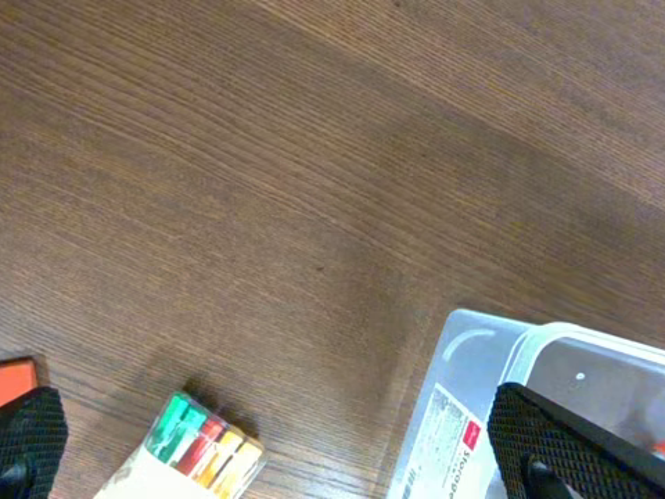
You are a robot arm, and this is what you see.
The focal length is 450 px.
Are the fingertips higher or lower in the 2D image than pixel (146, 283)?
lower

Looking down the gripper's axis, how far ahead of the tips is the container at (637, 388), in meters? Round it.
0.17 m

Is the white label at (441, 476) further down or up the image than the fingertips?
down

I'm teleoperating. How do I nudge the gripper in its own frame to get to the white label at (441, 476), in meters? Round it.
0.08 m to the right, then 0.13 m down, then 0.09 m forward

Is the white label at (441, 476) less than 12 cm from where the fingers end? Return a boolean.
false

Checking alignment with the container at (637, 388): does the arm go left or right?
right

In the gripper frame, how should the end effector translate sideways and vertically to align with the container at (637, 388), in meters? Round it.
0.25 m to the right, then 0.15 m down

